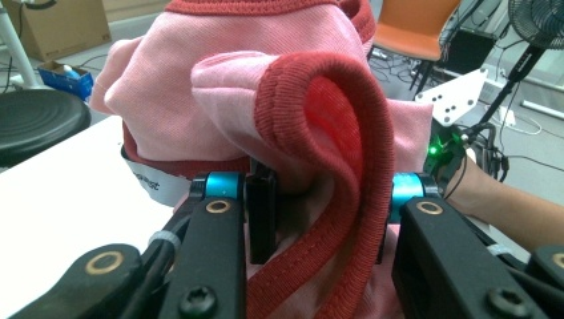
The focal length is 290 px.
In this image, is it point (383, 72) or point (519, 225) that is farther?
point (383, 72)

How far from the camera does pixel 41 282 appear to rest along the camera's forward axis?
259 millimetres

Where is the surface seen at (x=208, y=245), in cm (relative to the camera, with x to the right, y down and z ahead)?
(-1.6, 1.9, 6.2)

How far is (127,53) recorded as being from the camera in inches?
6.14

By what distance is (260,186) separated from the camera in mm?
88

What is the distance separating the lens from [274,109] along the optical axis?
6.7cm

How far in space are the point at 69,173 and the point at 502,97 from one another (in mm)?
1763

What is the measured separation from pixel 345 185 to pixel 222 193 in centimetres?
3.8

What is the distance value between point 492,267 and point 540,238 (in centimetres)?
41.0

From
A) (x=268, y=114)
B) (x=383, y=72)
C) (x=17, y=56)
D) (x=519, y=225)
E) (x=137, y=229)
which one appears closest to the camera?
(x=268, y=114)

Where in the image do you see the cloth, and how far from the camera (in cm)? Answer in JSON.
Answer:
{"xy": [299, 120], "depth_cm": 6.8}

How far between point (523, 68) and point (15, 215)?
1.762 metres

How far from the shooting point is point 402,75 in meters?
2.466

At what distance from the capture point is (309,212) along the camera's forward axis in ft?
0.312

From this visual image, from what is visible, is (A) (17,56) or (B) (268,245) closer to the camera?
(B) (268,245)

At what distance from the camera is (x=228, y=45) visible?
10.3cm

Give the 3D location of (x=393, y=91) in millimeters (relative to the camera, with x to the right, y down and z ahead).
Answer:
(857, -529, 2228)

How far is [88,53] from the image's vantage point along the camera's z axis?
1951 mm
